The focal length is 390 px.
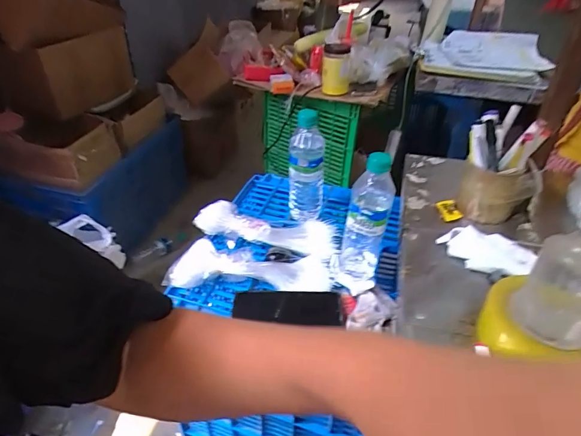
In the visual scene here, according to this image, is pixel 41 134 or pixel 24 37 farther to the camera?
pixel 41 134

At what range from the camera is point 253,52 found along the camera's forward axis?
1421 mm

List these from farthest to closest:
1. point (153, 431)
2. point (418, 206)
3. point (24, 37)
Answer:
point (24, 37), point (153, 431), point (418, 206)

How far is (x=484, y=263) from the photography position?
52.9cm

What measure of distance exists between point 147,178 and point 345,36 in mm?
920

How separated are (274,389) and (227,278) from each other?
445 mm

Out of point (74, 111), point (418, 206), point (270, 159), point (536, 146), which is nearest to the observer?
point (536, 146)

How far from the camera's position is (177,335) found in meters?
0.276

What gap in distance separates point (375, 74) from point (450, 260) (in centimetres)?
87.1

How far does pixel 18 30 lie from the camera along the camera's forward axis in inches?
50.89

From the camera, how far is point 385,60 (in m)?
1.237

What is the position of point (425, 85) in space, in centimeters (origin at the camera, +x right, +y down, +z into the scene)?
(39.0, -38.4, 114.0)

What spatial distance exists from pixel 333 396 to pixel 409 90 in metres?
1.363

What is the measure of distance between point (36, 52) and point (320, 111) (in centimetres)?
97.1

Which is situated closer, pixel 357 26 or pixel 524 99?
pixel 524 99

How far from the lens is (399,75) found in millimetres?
1370

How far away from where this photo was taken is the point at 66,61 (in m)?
1.356

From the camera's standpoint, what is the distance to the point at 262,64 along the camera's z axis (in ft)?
4.679

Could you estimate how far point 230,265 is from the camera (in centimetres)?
64.8

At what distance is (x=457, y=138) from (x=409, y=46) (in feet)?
1.385

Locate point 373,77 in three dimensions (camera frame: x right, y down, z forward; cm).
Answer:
(26.7, -45.1, 126.7)

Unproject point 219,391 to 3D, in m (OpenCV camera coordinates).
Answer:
(-0.044, 0.107, 0.244)

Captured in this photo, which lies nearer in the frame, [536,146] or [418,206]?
[536,146]
